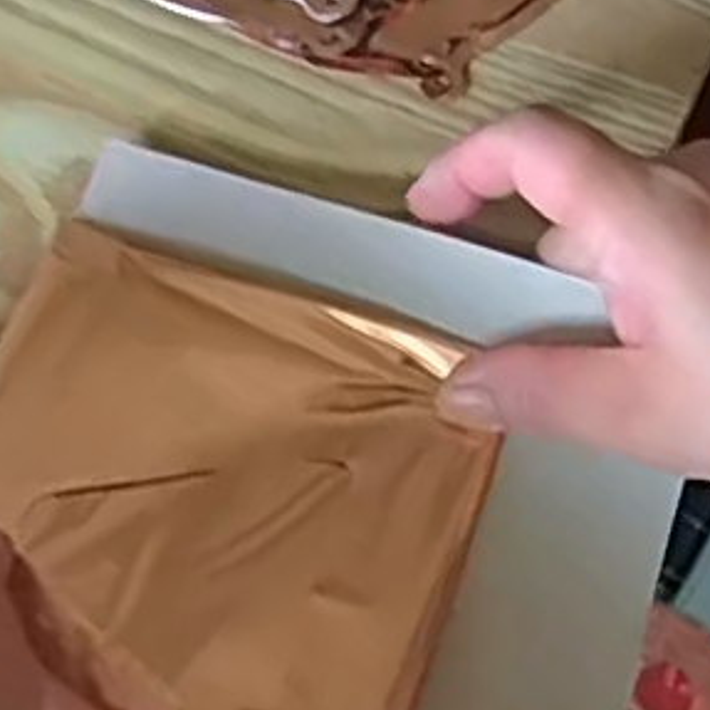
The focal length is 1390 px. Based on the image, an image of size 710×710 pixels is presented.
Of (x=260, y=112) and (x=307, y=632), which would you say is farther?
(x=260, y=112)

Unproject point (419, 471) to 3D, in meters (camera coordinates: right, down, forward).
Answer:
(0.015, 0.027, 0.329)

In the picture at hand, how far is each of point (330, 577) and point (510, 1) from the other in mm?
169

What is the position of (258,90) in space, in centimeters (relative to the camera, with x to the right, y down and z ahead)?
(-2.6, -7.2, 37.6)

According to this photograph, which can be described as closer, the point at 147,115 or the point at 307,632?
the point at 307,632

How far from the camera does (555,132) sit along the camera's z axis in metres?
0.307

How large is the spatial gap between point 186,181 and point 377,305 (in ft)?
0.194

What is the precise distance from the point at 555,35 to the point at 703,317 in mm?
129

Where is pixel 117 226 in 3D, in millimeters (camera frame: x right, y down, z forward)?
(-59, -33, 357)

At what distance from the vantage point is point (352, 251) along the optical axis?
0.346 m

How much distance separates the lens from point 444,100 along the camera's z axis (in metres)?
0.373

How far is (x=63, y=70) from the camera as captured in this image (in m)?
0.380

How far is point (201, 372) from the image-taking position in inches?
13.52

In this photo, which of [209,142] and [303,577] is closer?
[303,577]

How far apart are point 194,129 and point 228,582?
0.400 feet

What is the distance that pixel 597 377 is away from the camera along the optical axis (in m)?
0.309

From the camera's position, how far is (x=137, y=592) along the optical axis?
0.323m

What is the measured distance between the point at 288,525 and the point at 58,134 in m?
0.125

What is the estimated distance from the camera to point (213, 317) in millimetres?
346

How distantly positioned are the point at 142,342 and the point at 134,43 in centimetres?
9.0

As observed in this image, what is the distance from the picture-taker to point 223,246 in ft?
1.155
